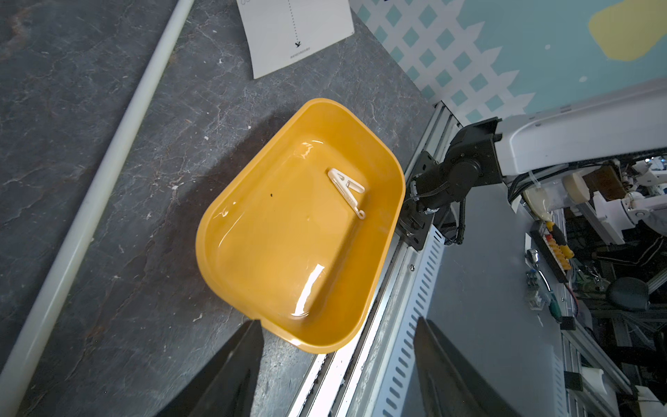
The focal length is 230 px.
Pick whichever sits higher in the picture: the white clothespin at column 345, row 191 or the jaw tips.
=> the white clothespin at column 345, row 191
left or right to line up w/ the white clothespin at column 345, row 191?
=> right
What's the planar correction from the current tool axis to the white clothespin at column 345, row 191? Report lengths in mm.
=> 13 millimeters to the right and 46 millimeters down
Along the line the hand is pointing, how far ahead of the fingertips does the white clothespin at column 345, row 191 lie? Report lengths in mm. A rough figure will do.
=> ~232 millimeters
